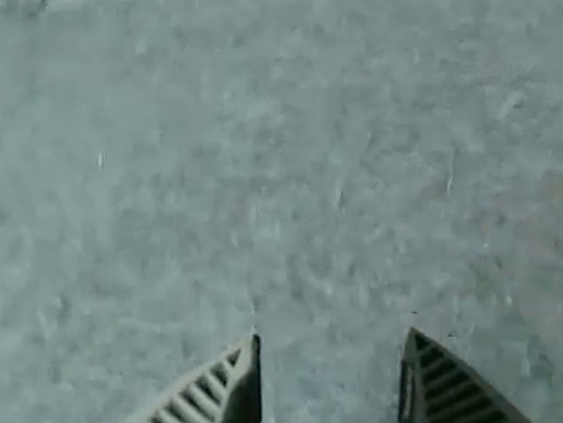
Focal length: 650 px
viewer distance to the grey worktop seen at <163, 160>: 30.5 centimeters
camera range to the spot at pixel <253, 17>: 36.3 centimeters
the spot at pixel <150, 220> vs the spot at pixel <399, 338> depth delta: 4.0 centimeters
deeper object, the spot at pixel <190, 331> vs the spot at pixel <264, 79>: The spot at pixel <264, 79>
